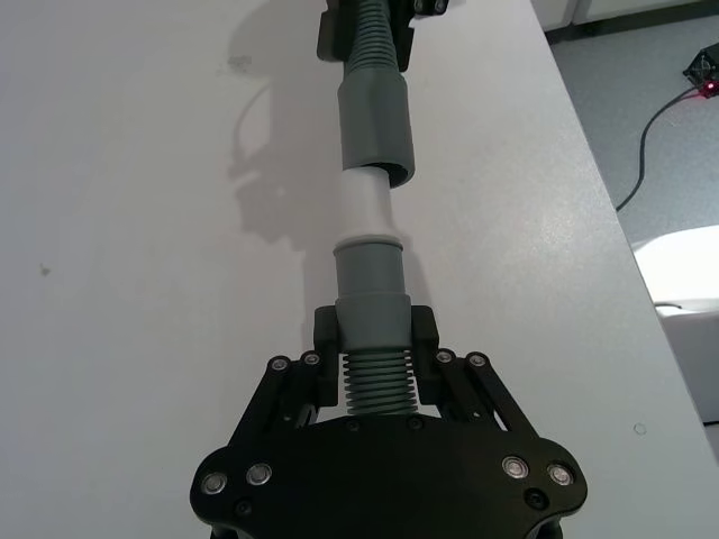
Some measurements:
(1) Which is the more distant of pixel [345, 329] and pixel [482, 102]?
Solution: pixel [482, 102]
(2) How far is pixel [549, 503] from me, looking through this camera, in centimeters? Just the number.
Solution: 9.5
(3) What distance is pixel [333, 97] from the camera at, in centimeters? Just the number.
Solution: 27.9
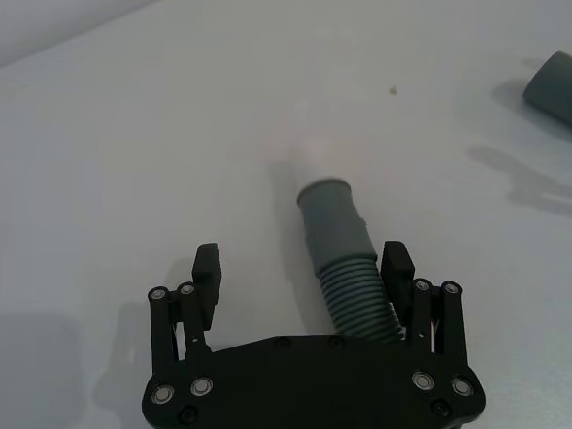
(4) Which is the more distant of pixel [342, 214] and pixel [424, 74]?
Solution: pixel [424, 74]
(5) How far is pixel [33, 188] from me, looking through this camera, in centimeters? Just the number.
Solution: 23.0
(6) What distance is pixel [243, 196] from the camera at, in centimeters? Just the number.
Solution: 20.6
